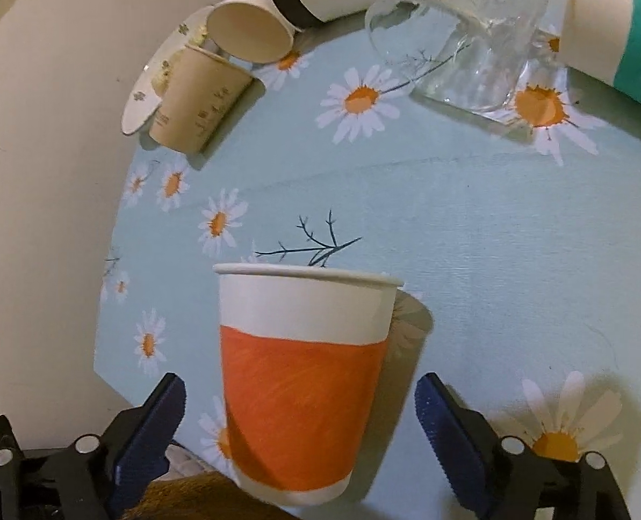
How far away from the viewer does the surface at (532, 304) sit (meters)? ~0.111 m.
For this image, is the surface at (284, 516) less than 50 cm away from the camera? Yes.
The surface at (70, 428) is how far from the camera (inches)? ~19.0 in.
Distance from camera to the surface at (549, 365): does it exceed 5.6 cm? Yes.
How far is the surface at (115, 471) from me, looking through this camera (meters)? ~0.057 m.
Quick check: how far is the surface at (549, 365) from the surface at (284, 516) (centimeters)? ~38.1 cm.
